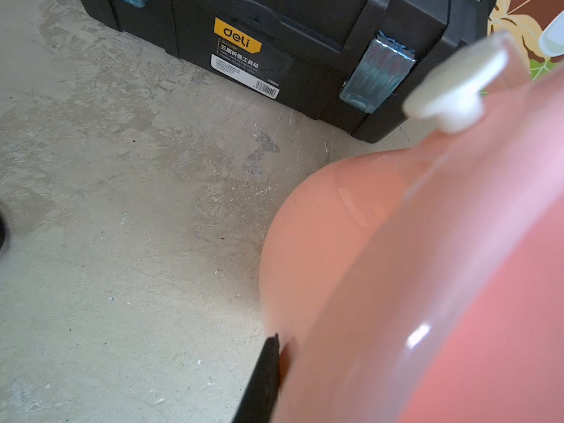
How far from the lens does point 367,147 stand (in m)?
0.370

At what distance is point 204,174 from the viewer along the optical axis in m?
0.300

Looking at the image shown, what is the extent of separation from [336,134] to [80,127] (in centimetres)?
29.6

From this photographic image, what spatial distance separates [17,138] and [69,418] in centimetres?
23.9

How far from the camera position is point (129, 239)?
265mm

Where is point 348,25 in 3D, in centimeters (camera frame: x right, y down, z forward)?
(6.0, -15.6, 22.7)

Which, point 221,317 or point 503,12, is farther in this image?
point 503,12

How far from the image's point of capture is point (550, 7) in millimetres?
357

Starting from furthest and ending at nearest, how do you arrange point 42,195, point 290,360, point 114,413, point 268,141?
point 268,141 → point 42,195 → point 114,413 → point 290,360

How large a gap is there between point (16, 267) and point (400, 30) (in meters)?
0.383

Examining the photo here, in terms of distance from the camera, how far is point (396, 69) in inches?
9.49

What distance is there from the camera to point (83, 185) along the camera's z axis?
0.875ft

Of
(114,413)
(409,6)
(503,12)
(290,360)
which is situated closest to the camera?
(290,360)

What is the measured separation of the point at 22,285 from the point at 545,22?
0.719 meters

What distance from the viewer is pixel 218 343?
26.0 cm

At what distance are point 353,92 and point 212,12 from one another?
0.158 metres

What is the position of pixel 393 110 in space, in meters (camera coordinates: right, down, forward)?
(0.128, -0.109, 0.292)

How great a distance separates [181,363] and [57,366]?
0.310ft

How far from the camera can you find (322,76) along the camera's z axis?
0.923 feet

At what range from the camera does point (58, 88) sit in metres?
0.286

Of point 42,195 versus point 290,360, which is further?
point 42,195

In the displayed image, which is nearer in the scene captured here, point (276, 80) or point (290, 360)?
point (290, 360)

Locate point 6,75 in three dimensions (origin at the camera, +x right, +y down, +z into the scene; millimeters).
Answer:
(-277, -129, 277)
